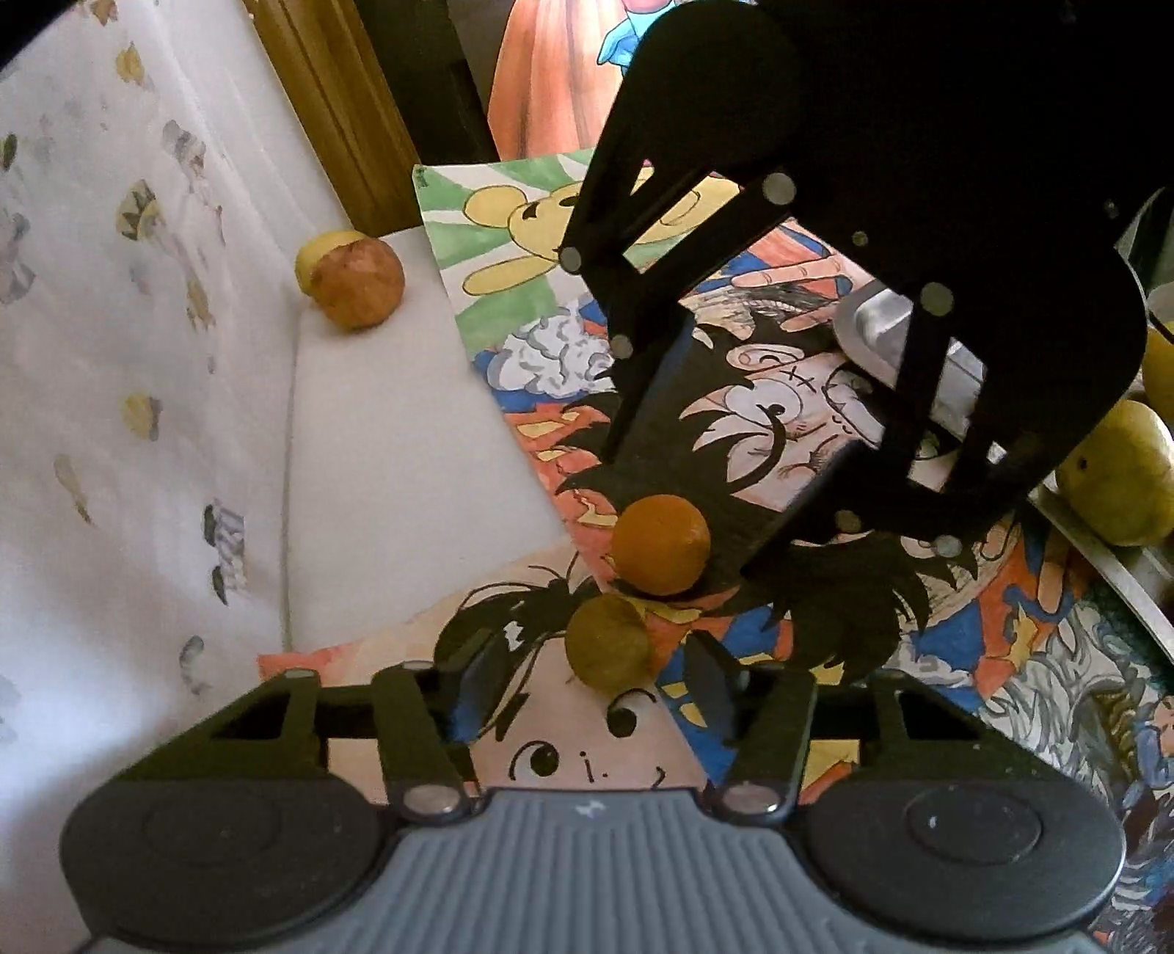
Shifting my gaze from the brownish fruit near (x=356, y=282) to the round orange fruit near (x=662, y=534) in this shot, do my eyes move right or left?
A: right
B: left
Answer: A
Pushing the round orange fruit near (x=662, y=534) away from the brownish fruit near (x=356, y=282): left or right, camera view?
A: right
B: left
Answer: A
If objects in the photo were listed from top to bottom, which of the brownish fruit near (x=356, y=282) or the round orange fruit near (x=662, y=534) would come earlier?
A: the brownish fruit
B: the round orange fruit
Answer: A
